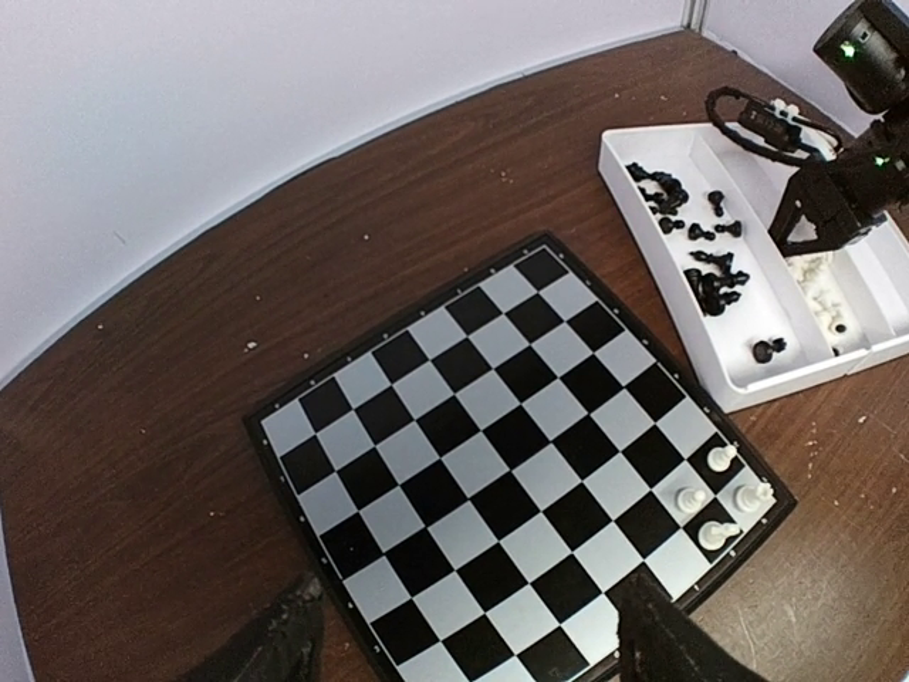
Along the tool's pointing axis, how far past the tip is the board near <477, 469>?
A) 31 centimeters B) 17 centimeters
B) 17 centimeters
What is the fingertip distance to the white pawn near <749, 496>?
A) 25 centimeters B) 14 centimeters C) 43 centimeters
A) 25 centimeters
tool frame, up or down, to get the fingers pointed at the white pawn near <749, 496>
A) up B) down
B) down
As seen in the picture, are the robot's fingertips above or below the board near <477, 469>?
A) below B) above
A) below
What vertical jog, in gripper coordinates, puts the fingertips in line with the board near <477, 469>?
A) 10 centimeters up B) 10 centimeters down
B) 10 centimeters down
